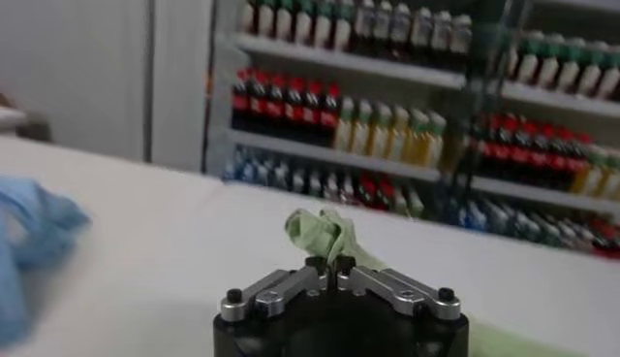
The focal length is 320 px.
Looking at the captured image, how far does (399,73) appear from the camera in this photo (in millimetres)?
1175

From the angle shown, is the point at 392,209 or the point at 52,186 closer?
the point at 52,186

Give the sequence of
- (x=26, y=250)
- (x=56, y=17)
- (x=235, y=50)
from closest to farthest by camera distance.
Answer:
(x=26, y=250), (x=235, y=50), (x=56, y=17)

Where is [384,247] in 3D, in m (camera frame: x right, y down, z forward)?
(0.109, 0.094, 0.470)

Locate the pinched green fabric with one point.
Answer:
(325, 233)

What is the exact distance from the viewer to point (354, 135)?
4.158ft

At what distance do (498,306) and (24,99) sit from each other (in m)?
2.73

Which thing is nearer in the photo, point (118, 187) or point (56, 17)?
point (118, 187)

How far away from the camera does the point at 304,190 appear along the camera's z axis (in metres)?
1.37

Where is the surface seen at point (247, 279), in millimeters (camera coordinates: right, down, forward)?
(-69, 105, 351)

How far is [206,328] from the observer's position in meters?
0.28

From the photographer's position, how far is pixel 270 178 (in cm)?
133.9

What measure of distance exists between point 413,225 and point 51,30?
93.46 inches

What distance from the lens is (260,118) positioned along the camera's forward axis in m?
1.29

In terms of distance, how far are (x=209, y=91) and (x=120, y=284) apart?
990 mm

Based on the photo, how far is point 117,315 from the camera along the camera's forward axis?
0.28 metres

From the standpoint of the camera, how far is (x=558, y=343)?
34.4 cm

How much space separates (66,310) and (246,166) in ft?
3.77
